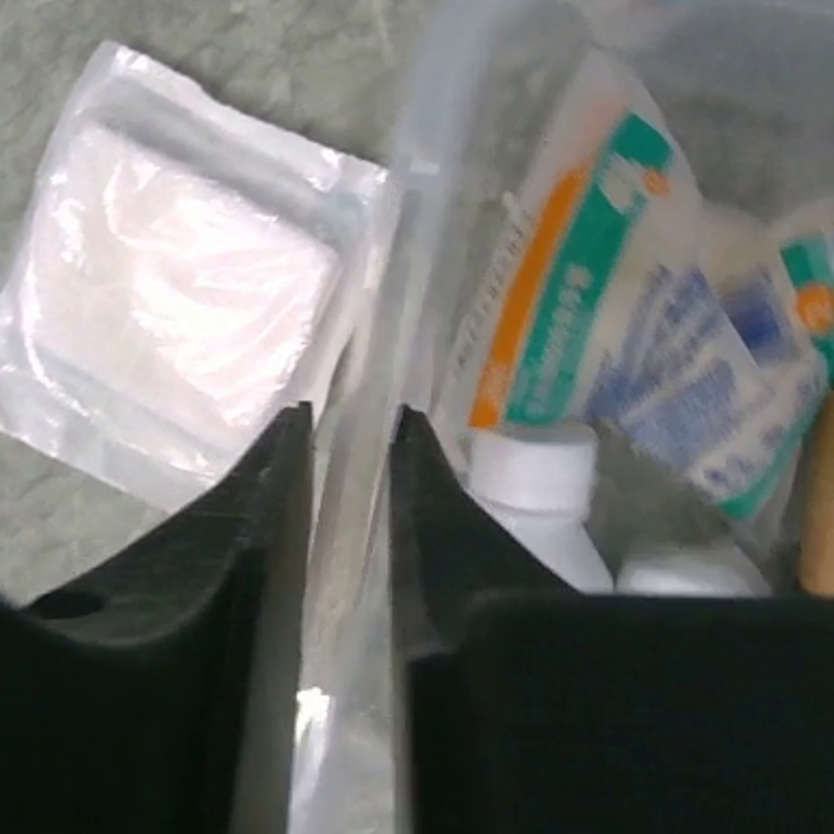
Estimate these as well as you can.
Prompt: A hand sweeping in sideways from the right side of the frame would come level with which one first, the white bottle at pixel (533, 460) or the square white gauze packet at pixel (170, 326)?
Response: the white bottle

Prompt: If this photo were rotated 180 degrees, which side of the white bottle at pixel (533, 460) would the square white gauze packet at pixel (170, 326) be on: right or left?
Response: right

Prompt: Compared with the square white gauze packet at pixel (170, 326), does the white bottle at pixel (533, 460) have more room between it and the photo's bottom edge?
Response: no

